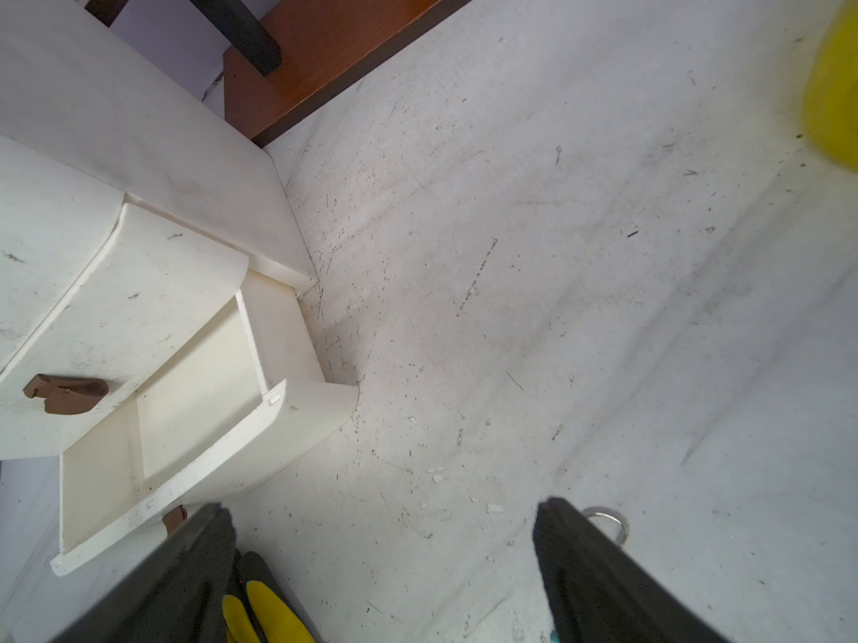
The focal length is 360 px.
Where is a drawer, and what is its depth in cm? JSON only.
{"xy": [233, 443], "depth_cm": 21.6}
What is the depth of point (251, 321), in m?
0.235
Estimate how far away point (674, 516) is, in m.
0.170
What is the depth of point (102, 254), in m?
0.181
